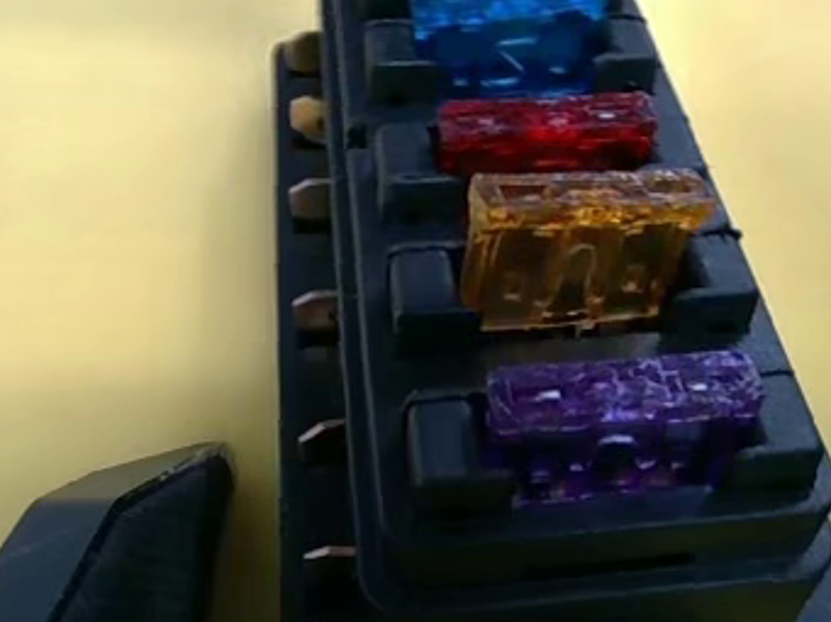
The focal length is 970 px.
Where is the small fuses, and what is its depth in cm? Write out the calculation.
Location: (539, 135)
Opposite edges: (436, 139), (655, 130)
Size in the image = sqrt((655 - 436)^2 + (139 - 130)^2) = 219 px
Physical size: about 2.3 cm
Depth = focal length * physical size / size in the image = 970 * 2.3 / 219 = 10.2 cm
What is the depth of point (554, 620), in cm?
7.9
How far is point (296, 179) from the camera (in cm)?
12.5
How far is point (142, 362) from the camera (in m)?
0.114
